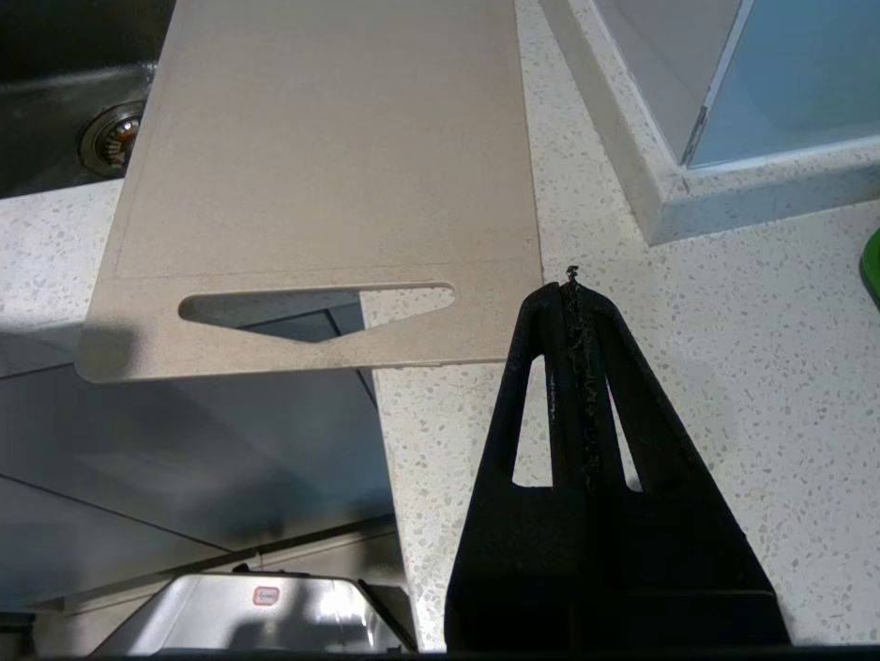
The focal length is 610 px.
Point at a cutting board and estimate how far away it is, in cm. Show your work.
Location: (330, 171)
Opposite edges: (124, 185), (529, 163)
Apparent size = sqrt((529 - 124)^2 + (185 - 163)^2) = 406 px
Real size ≈ 25.5 cm
Distance from the camera = focal length * real size / apparent size = 610 * 25.5 / 406 = 38.3 cm
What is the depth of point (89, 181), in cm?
66.0
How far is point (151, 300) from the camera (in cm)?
34.0
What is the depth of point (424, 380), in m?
0.325
